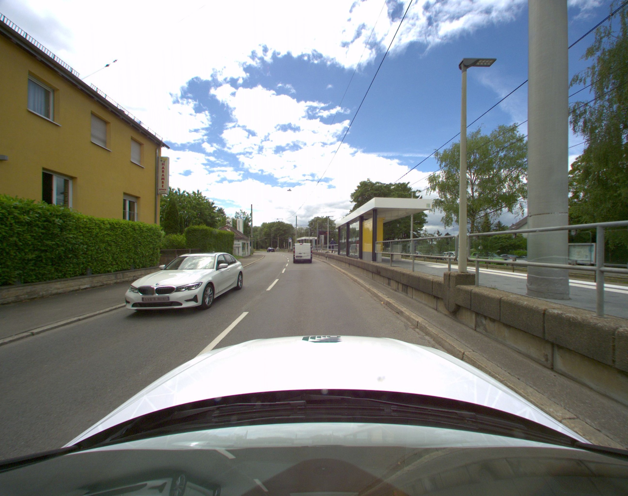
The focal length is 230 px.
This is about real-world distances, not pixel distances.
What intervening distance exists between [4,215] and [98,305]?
9.52 ft

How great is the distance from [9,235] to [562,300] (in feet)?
36.3

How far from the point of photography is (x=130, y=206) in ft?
46.2

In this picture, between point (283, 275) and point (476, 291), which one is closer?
point (476, 291)

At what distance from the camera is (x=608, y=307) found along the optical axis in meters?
2.55

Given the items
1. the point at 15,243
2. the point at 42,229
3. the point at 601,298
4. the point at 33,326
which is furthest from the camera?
the point at 42,229

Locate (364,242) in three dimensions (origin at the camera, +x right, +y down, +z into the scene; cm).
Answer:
(240, -24, 1216)

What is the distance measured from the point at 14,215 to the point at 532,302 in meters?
10.8

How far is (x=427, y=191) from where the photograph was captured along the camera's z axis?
27618mm

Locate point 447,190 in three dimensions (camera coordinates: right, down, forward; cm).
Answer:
(1339, -571, 2432)

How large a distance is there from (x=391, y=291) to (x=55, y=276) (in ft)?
33.3

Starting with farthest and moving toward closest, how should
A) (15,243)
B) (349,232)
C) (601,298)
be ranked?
(349,232) → (15,243) → (601,298)

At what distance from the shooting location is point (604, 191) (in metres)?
11.9

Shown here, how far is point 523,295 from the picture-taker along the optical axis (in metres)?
3.24

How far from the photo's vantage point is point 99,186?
11421 mm

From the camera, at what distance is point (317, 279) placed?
1144 cm

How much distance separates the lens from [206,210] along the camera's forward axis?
23.8 m

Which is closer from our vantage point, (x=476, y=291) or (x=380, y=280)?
(x=476, y=291)

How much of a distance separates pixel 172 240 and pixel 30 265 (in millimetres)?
11652

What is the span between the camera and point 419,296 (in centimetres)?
579

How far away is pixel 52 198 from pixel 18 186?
54.4 inches

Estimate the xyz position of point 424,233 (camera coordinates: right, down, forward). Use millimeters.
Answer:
(14104, -1730, 31224)

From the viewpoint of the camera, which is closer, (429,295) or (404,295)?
(429,295)
